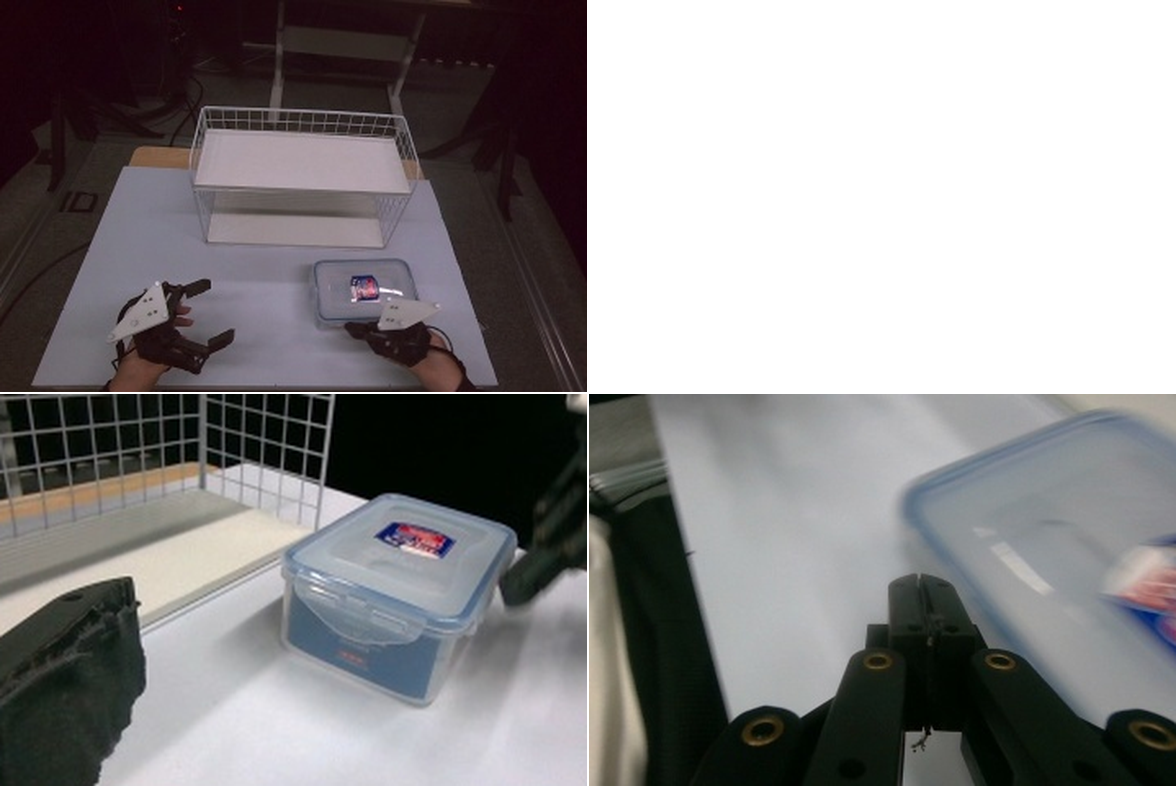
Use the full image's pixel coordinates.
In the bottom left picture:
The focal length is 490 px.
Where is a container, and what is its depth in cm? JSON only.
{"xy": [398, 591], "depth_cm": 28.7}
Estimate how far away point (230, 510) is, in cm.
50.4
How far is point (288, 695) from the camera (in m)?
0.294
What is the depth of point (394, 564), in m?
0.318
